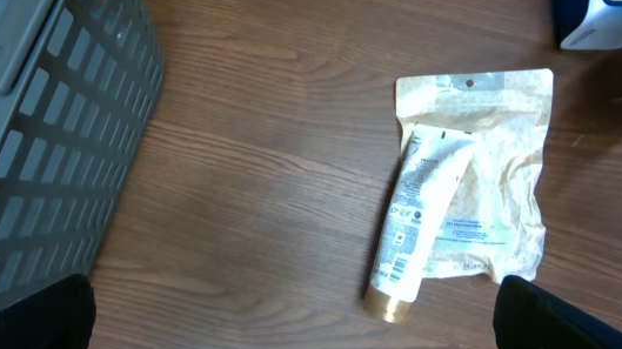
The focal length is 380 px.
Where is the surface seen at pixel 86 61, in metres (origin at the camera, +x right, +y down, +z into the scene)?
(-0.151, -0.076, 0.244)

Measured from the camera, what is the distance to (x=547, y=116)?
0.457 meters

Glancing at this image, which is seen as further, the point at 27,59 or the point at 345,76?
the point at 345,76

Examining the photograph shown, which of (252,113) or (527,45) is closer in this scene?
(252,113)

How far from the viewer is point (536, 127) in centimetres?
45.5

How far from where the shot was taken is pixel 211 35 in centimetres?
45.1

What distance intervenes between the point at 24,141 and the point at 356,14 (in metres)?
0.386

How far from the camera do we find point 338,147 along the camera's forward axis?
44.8cm

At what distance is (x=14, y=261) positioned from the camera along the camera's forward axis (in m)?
0.242

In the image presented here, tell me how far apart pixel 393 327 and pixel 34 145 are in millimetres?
381

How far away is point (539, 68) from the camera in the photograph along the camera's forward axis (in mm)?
479

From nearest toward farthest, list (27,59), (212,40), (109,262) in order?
(27,59), (109,262), (212,40)

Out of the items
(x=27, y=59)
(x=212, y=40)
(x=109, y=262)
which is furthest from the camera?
(x=212, y=40)

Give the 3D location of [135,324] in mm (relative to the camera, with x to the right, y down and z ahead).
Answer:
(-193, 165, 412)

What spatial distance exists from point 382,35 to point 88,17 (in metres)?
0.338

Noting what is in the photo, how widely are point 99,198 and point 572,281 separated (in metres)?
0.518

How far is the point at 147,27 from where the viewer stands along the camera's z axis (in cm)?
33.0

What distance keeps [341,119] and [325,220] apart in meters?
0.120

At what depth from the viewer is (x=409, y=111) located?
457 mm

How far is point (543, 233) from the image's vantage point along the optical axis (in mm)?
440

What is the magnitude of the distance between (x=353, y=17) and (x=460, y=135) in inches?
7.57

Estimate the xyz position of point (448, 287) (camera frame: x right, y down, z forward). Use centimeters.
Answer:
(15.3, 12.6, 44.0)

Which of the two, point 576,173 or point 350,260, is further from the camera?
point 576,173
